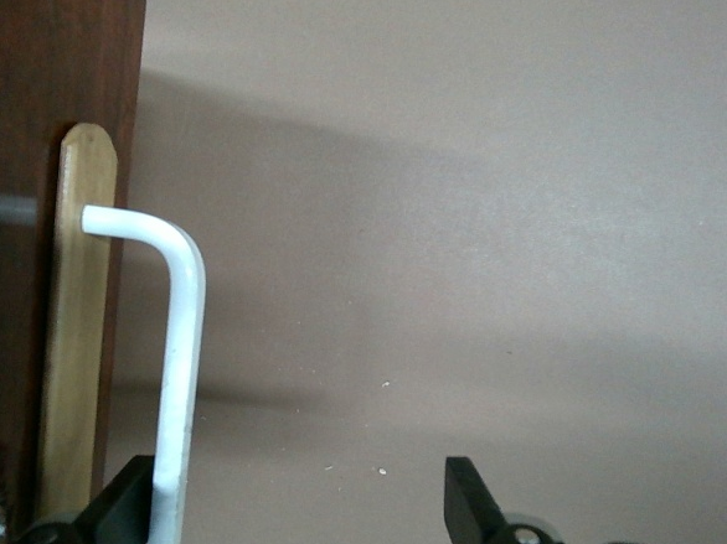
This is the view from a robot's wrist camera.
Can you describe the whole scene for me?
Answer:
A white bent handle is mounted on a light wooden strip, which is fixed to a dark reddish-brown wooden panel at the left. The rest of the view is a plain greyish-beige surface with soft shadows and a few small pale specks. Two black gripper fingers poke in from the bottom edge.
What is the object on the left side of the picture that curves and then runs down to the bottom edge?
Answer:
It is a white, bent bar-shaped handle.
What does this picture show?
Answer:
It shows a close view of a white handle on a wooden mount beside a plain greyish surface, with black gripper parts at the bottom.
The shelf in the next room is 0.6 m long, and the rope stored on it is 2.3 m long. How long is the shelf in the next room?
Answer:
0.6 m
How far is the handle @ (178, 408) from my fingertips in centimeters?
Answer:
5.9 cm.
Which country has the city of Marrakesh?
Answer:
Marrakesh is in Morocco.
